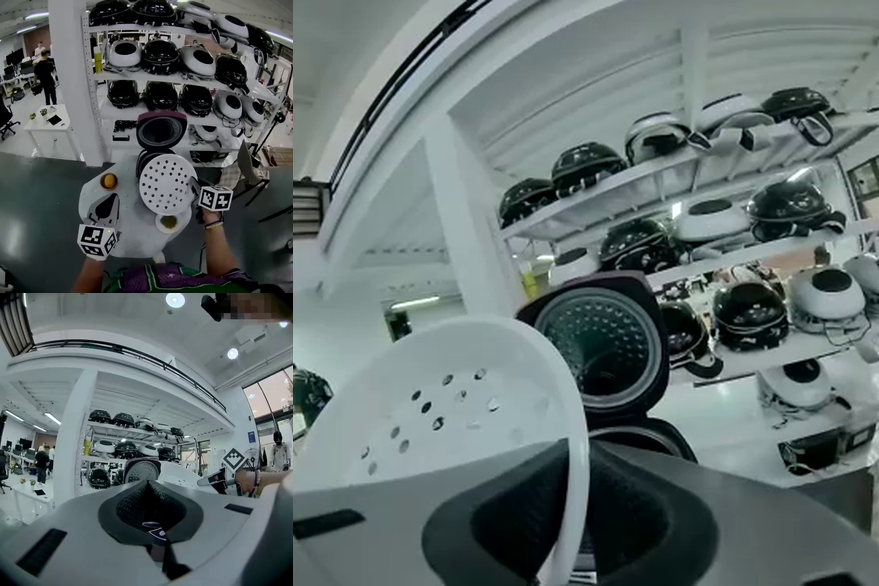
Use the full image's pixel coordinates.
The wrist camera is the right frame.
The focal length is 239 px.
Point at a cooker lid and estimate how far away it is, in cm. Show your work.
Position in the image: (605, 332)
Opposite edges: (568, 281), (656, 404)
Size in pixels = sqrt((656 - 568)**2 + (404 - 281)**2) = 151 px
Real size ~ 27.4 cm
Distance = focal length * real size / size in pixels = 239 * 27.4 / 151 = 43.4 cm
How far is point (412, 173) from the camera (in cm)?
136.1
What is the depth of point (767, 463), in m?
1.139
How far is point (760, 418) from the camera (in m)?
0.993
